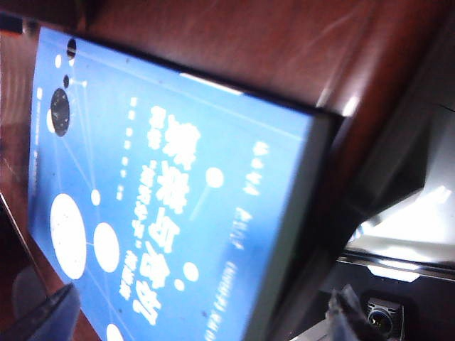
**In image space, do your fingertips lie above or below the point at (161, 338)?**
The fingertips appear above the point at (161, 338) in the photo.

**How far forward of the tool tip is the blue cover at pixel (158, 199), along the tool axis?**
Measured along the approach axis, the fingertips are short of the blue cover at pixel (158, 199) by 60 millimeters.

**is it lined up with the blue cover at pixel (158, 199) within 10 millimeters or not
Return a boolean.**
False

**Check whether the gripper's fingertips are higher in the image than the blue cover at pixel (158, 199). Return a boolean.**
False.

